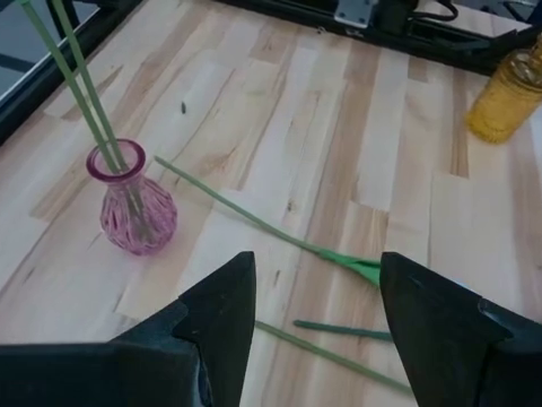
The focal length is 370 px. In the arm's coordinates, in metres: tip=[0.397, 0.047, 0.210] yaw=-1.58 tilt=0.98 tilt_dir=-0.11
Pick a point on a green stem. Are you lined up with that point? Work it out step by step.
Green stem: at (267, 328)
Spot straight below the gripper: (260, 392)
Error right in the image: about 0.004 m
Error up in the image: about 0.048 m
Image right, in the arm's axes = (cos(yaw), sin(yaw)) = (cos(-1.58), sin(-1.58)) = (-0.009, -1.000)
Image up, in the arm's axes = (-sin(yaw), cos(yaw)) = (1.000, -0.009)
Move = error right * image right + error up * image up = 0.004 * (-0.009, -1.000) + 0.048 * (1.000, -0.009) = (0.048, -0.004) m
Goal = tip + move = (0.397, 0.047) + (0.048, -0.004) = (0.445, 0.043) m
Distance to move = sqrt(0.048^2 + (-0.004)^2) = 0.048 m
Lined up (within 0.02 m)? 0.048 >= 0.02, so no
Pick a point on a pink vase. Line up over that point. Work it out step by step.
Pink vase: at (137, 224)
Spot straight below the gripper: (260, 392)
Error right in the image: about -0.105 m
Error up in the image: about 0.107 m
Image right, in the arm's axes = (cos(yaw), sin(yaw)) = (cos(-1.58), sin(-1.58)) = (-0.009, -1.000)
Image up, in the arm's axes = (-sin(yaw), cos(yaw)) = (1.000, -0.009)
Move = error right * image right + error up * image up = -0.105 * (-0.009, -1.000) + 0.107 * (1.000, -0.009) = (0.108, 0.104) m
Goal = tip + move = (0.397, 0.047) + (0.108, 0.104) = (0.505, 0.151) m
Distance to move = sqrt(0.108^2 + 0.104^2) = 0.150 m
Already lined up (within 0.02 m)? 0.150 >= 0.02, so no
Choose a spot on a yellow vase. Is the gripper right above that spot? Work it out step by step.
Yellow vase: at (523, 83)
Spot straight below the gripper: (260, 392)
Error right in the image: about 0.272 m
Error up in the image: about 0.298 m
Image right, in the arm's axes = (cos(yaw), sin(yaw)) = (cos(-1.58), sin(-1.58)) = (-0.009, -1.000)
Image up, in the arm's axes = (-sin(yaw), cos(yaw)) = (1.000, -0.009)
Move = error right * image right + error up * image up = 0.272 * (-0.009, -1.000) + 0.298 * (1.000, -0.009) = (0.296, -0.275) m
Goal = tip + move = (0.397, 0.047) + (0.296, -0.275) = (0.693, -0.228) m
Distance to move = sqrt(0.296^2 + (-0.275)^2) = 0.404 m
Lined up (within 0.02 m)? 0.404 >= 0.02, so no
